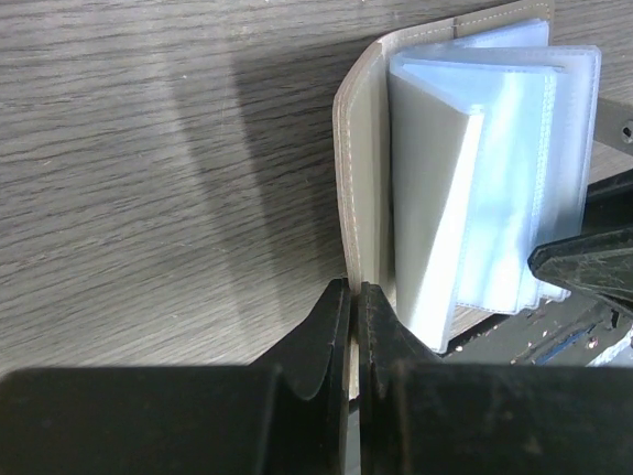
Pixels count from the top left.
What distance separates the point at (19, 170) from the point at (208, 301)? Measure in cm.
about 6.7 centimeters

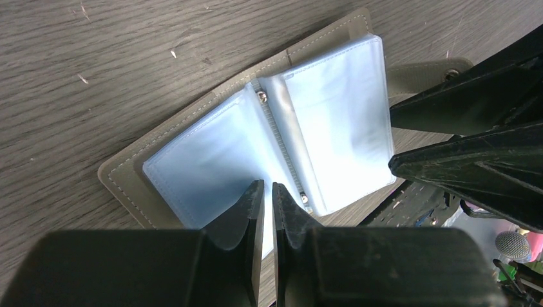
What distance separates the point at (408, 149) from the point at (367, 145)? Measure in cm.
about 11.7 centimeters

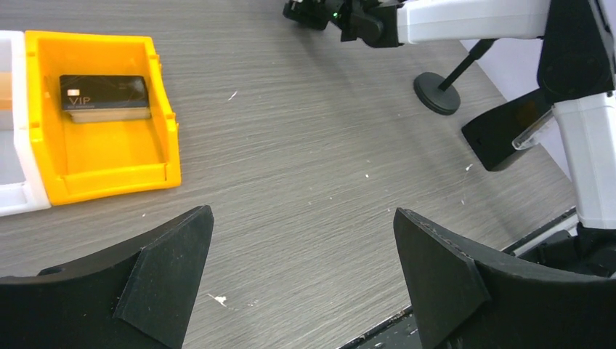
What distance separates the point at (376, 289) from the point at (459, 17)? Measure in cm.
about 36.5 centimeters

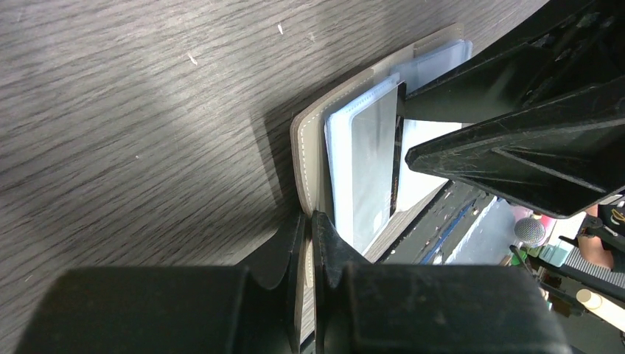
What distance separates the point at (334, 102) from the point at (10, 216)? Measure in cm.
about 10.9 centimeters

